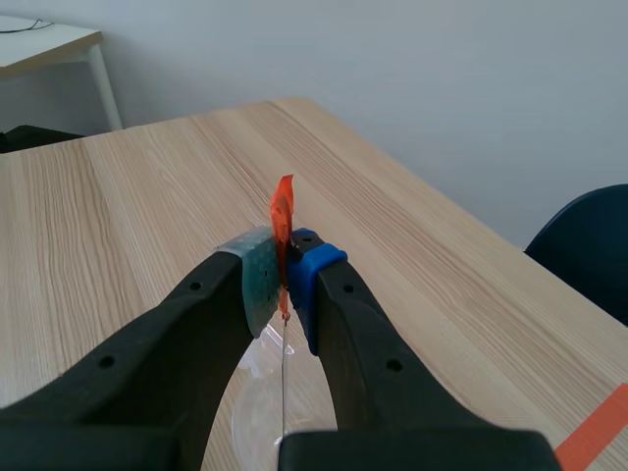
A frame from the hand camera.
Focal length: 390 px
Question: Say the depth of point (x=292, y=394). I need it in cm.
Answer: That's 31.7 cm.

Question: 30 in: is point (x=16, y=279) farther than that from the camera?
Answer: No

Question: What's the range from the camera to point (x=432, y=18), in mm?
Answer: About 783 mm.

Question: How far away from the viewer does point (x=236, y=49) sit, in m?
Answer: It's about 0.929 m away.

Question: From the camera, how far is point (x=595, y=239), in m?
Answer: Looks like 0.456 m.

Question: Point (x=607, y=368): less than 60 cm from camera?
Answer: Yes

